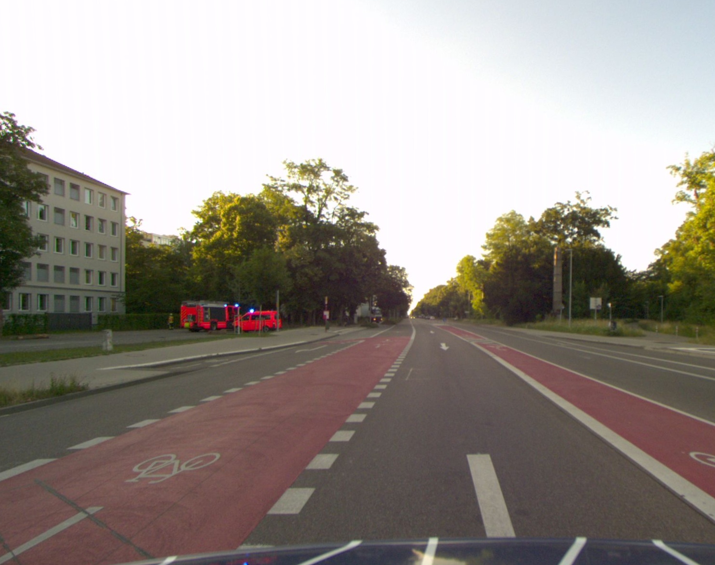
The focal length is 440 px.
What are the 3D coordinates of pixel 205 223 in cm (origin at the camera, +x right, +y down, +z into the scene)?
(-2175, -845, 7150)

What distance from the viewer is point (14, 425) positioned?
837 centimetres

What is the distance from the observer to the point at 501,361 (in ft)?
48.3

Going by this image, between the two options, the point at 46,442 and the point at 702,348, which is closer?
the point at 46,442

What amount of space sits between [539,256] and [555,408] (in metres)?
64.1

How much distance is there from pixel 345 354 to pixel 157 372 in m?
7.33

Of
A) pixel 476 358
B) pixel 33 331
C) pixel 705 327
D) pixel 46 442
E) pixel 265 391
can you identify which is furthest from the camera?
pixel 33 331

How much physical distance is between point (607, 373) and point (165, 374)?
1315 centimetres

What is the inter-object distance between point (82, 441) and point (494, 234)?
74.8 metres

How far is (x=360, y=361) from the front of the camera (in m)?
16.2

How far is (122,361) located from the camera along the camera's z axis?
1733cm

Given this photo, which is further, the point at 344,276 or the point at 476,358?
the point at 344,276

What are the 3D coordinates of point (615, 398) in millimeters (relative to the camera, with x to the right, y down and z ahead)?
(5233, 2323, 7879)

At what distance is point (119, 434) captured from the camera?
722cm

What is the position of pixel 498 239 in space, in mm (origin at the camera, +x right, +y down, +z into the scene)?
(25754, -7865, 76350)

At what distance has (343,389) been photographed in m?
10.2

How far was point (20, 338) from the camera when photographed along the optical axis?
3470 centimetres

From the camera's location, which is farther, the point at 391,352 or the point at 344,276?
the point at 344,276

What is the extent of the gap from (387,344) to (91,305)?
47559 millimetres

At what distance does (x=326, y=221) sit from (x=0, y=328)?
110ft

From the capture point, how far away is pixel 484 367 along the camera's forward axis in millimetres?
13182

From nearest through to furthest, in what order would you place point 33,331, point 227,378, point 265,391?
point 265,391 → point 227,378 → point 33,331

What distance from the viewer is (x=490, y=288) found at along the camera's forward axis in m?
63.2
